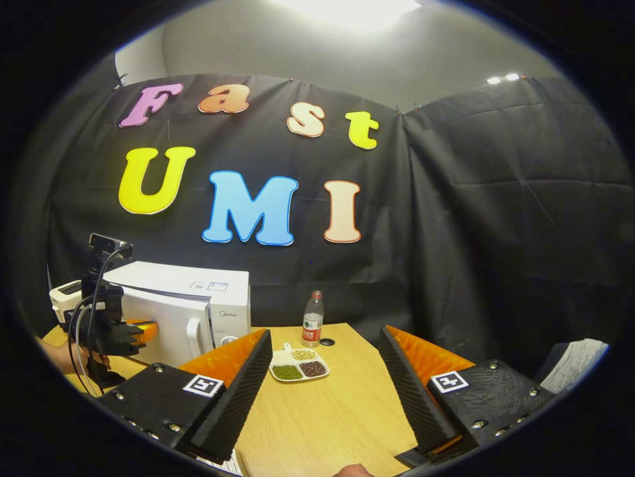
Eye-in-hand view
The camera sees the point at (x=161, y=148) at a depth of six hundred millimetres.
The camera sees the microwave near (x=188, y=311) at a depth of two hundred ninety-six millimetres.
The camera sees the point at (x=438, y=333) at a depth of six hundred seventy-seven millimetres.
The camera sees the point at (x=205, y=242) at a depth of six hundred seventy-five millimetres.
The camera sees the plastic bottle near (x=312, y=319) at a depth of five hundred seventy-three millimetres.
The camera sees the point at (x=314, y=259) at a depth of eight hundred eight millimetres.
